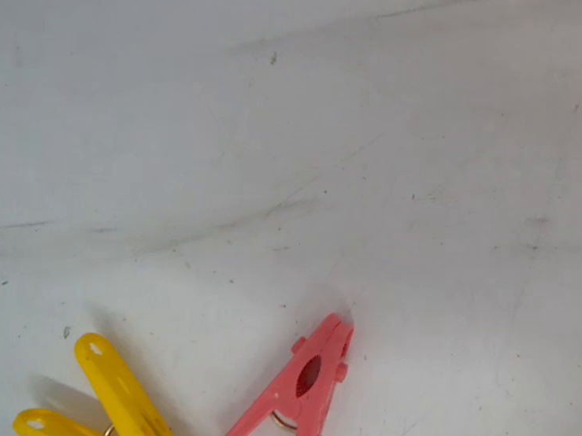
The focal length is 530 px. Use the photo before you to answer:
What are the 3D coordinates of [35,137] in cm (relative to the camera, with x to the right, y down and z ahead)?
(-7.4, -2.3, 18.3)

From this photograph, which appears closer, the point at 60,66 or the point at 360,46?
the point at 360,46

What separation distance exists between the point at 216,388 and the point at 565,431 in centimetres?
10.3

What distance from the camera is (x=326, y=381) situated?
14.6cm

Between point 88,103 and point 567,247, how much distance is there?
150mm

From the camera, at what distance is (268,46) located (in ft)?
0.545

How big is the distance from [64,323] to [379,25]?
0.126m

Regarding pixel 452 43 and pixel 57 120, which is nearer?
pixel 452 43

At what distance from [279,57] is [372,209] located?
52mm

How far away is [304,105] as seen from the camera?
163 millimetres

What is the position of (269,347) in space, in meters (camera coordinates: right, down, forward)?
(-0.004, 0.036, 0.163)

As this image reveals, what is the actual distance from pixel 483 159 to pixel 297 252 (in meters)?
0.061

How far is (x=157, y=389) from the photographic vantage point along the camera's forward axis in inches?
6.75

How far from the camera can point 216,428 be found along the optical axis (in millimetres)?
167

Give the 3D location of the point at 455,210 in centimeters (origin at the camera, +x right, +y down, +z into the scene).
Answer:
(5.0, -0.2, 15.1)

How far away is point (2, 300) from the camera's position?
0.184 m

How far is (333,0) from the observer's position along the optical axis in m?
0.162

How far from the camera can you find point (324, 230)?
0.526ft

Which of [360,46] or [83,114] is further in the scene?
[83,114]

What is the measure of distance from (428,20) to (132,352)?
129 mm

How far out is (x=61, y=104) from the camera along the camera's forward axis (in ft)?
0.594
